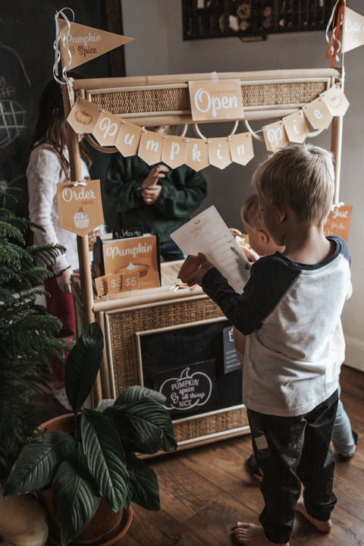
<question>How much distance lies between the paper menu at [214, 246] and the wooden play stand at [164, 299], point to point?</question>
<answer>Close to 0.35 metres.</answer>
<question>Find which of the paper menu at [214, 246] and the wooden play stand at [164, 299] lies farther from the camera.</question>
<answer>The wooden play stand, I'd say.</answer>
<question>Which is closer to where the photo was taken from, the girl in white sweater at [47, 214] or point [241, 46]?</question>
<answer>The girl in white sweater at [47, 214] is nearer the lens.</answer>
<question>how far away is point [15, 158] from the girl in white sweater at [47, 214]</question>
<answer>0.51 metres</answer>
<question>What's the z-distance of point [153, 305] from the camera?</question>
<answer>Close to 2.14 metres.</answer>
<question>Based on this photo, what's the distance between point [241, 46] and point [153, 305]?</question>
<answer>My estimate is 1.30 metres.</answer>
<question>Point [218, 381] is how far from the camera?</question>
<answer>Around 2.28 metres.</answer>
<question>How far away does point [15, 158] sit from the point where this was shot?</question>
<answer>That's 2.78 metres.</answer>
